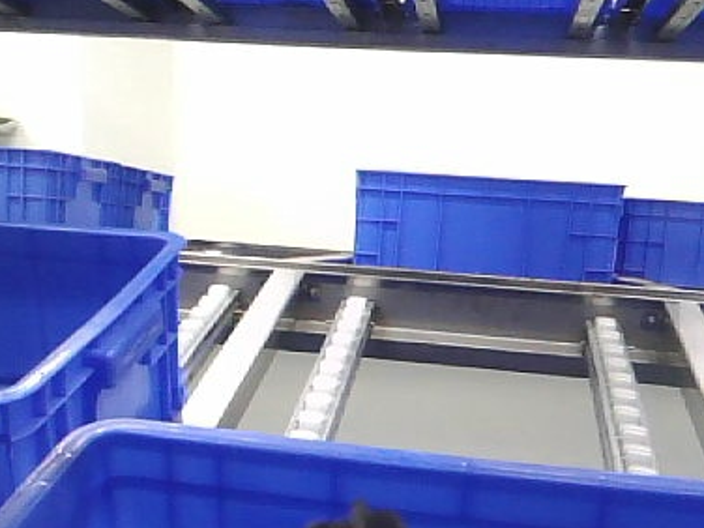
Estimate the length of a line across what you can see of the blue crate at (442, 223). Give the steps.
Real span ≈ 40.1 cm
Edges: (355, 219), (617, 234)
Apparent span = √((617 − 355)² + (234 − 219)²) = 262 px
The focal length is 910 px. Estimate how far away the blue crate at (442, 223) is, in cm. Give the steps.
Distance = focal length × real span ÷ apparent span = 910 × 40.1 ÷ 262 = 139.3 cm
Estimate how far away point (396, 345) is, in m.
1.109
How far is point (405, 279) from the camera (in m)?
1.111
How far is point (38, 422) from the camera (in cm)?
55.1
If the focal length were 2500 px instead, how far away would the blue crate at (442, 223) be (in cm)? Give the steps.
Distance = focal length × real span ÷ apparent span = 2500 × 40.1 ÷ 262 = 382.6 cm
